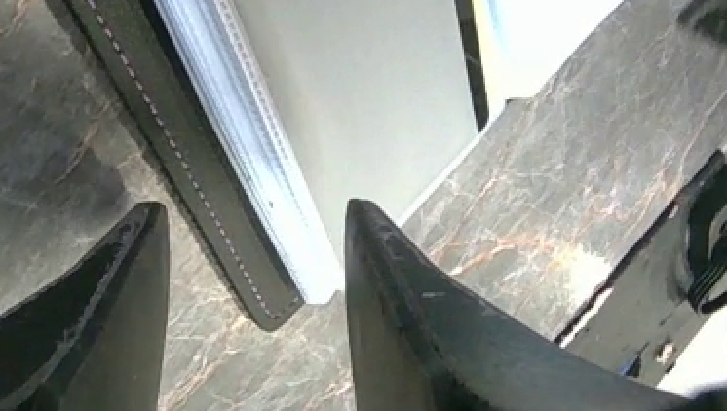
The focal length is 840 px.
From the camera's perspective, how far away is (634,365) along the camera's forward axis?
387 millimetres

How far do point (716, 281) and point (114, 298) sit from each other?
1.134 feet

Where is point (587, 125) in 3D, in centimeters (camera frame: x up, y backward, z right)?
(2.5, -26.4, 6.7)

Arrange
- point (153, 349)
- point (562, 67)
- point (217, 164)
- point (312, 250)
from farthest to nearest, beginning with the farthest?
point (562, 67)
point (312, 250)
point (217, 164)
point (153, 349)

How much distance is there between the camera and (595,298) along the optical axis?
0.34 metres

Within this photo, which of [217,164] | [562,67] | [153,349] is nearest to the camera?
[153,349]

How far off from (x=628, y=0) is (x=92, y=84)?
17.2 cm

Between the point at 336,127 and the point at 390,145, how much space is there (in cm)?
1.9

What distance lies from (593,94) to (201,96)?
15.3 cm

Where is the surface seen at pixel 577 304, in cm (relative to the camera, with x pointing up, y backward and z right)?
(-3.5, -32.4, 7.7)

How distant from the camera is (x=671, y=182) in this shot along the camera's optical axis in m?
0.34

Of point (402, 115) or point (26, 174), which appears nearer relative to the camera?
point (26, 174)

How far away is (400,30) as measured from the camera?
16.6 cm

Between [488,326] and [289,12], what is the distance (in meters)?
0.07

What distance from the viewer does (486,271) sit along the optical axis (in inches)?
10.29

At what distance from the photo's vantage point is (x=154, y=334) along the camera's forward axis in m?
0.12

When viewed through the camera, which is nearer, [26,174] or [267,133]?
[26,174]

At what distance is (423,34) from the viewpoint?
0.564 ft

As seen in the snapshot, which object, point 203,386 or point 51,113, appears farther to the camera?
point 203,386

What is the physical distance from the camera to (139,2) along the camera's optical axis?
124mm

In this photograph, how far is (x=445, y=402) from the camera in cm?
7.1

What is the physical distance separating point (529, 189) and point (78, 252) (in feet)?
0.49

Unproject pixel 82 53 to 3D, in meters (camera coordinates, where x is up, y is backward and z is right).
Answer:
(0.024, -0.128, -0.045)
